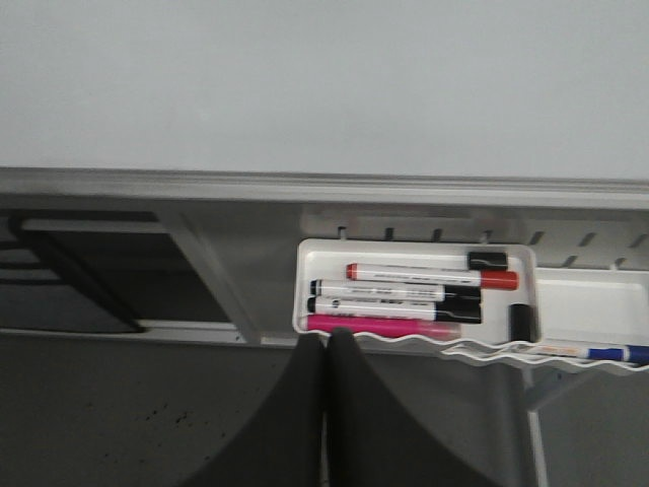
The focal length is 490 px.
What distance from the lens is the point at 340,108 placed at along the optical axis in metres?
0.277

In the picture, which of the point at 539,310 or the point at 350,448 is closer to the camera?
the point at 350,448

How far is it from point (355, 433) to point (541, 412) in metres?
0.954

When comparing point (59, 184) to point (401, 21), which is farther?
point (59, 184)

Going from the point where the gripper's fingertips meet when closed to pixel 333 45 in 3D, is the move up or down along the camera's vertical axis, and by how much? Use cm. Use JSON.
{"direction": "up", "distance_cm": 13.0}

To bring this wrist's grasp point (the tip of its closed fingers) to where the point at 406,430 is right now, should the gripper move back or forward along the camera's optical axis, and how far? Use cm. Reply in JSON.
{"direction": "back", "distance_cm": 4.3}

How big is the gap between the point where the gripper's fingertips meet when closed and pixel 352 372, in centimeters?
2.6

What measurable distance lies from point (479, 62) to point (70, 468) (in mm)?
1100

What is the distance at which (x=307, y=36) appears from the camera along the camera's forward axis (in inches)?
10.25

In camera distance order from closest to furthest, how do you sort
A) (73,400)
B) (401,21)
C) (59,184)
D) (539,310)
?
(401,21) → (59,184) → (539,310) → (73,400)

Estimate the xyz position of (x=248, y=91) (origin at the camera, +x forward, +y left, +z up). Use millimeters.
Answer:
(278, 45, 79)

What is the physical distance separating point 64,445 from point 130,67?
100.4cm

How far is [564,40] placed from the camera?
0.816 ft

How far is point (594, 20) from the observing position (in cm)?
24.3

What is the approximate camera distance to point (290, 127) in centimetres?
28.6

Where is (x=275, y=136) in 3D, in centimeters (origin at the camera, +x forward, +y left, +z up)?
(28.9, 3.1, 5.6)

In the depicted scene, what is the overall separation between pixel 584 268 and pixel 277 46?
34.5cm

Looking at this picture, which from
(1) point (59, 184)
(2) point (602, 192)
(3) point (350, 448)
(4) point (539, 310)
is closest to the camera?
(3) point (350, 448)

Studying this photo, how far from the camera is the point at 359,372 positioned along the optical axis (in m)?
0.092

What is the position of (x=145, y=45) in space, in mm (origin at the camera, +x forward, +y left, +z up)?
(271, 99, 102)

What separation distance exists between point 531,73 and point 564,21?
27 millimetres

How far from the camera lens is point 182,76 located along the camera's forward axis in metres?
0.278

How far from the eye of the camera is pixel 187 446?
3.295 feet

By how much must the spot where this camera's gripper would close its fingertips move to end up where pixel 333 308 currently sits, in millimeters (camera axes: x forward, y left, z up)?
(296, -3, -32)

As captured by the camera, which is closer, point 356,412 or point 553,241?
point 356,412

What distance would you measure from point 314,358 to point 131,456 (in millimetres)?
1072

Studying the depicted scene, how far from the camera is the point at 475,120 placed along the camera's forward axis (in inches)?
10.76
